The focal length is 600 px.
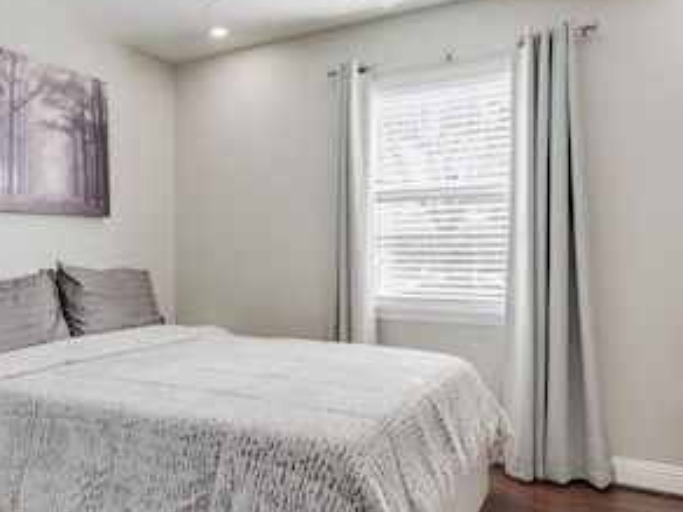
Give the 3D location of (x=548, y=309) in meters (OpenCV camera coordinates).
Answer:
(0.98, 0.26, 3.13)

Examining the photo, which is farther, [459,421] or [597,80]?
[597,80]

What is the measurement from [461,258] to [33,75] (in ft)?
8.51

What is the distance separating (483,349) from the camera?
3404 millimetres

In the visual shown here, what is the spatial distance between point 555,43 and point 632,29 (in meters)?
0.35

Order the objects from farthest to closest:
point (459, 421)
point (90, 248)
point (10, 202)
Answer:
point (90, 248) > point (10, 202) > point (459, 421)

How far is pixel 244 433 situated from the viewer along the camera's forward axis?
1.55 m

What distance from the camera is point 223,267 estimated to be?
4064mm

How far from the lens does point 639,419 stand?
3128mm

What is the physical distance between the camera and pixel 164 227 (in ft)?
13.6

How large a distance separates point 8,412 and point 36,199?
5.34 feet

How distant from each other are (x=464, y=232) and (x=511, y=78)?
2.79 ft

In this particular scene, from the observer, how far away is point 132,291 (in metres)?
3.29

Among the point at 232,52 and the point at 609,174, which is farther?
the point at 232,52

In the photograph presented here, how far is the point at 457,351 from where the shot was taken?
3.45 metres

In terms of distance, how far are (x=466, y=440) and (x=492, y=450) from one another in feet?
1.78

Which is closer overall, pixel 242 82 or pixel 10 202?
pixel 10 202

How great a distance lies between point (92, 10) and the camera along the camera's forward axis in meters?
3.23

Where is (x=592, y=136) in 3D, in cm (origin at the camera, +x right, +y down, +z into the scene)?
(121, -60, 317)

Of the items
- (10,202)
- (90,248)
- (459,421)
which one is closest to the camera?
(459,421)

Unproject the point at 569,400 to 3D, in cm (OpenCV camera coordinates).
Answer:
(108, 71, 316)

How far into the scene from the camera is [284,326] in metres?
3.89

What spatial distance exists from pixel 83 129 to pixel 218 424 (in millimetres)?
2509
